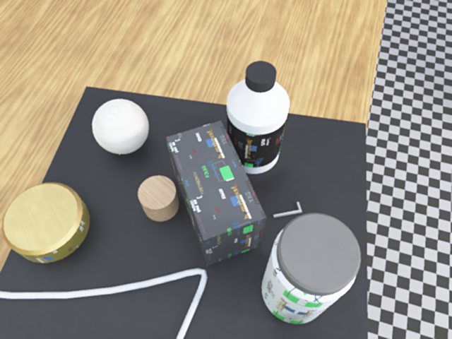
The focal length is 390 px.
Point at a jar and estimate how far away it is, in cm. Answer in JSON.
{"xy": [309, 267], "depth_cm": 28.5}
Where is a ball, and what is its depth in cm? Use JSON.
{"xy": [120, 126], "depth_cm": 44.3}
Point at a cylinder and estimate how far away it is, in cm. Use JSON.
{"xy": [159, 198], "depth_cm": 42.6}
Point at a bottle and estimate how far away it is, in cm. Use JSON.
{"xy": [257, 117], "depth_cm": 39.0}
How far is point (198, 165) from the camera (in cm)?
39.1
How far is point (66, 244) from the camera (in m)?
0.406
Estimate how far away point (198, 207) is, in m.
0.368
